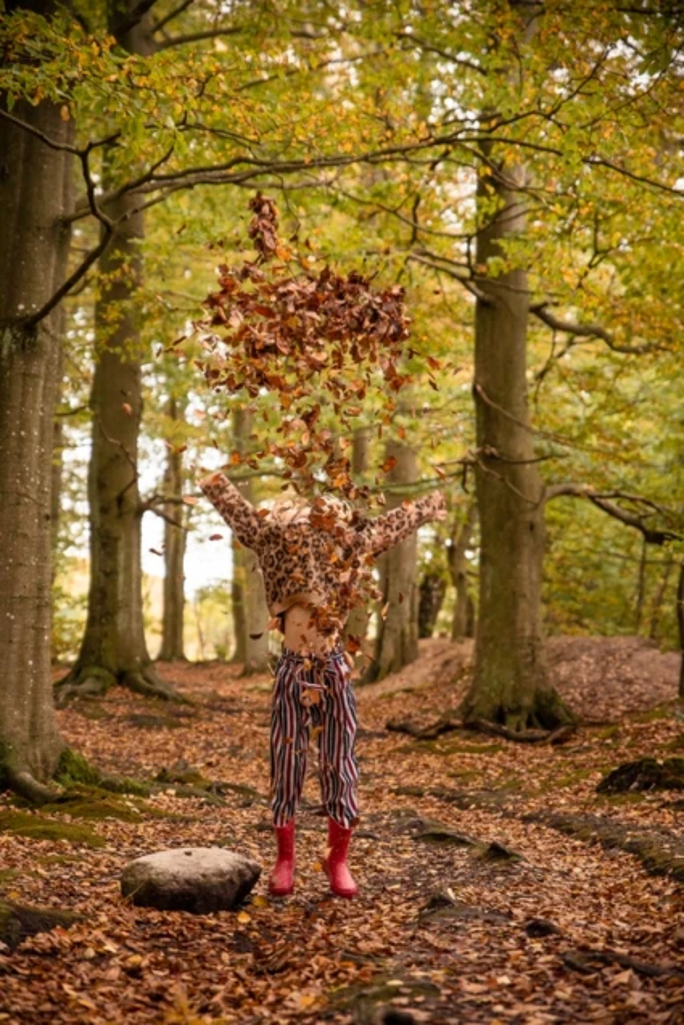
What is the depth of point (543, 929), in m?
4.438
